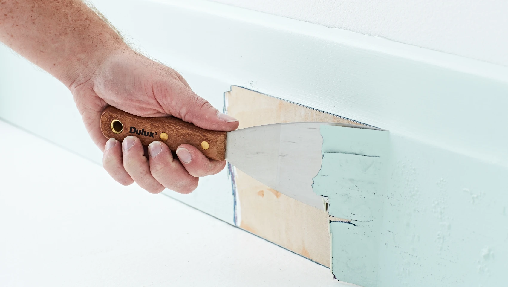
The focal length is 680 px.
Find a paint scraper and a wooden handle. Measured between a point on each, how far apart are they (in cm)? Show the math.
Paint scraper: at (238, 146), depth ≈ 53.9 cm
Wooden handle: at (162, 131), depth ≈ 54.4 cm
Offset in the image plane ≈ 6.2 cm
Depth offset = 54.4 − 53.9 = 0.5 cm
Total distance = √(offset in the image plane² + depth offset²) = √(6.2² + 0.5²) = 6.2 cm
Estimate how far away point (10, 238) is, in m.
0.62
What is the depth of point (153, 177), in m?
0.56
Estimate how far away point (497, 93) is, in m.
0.47
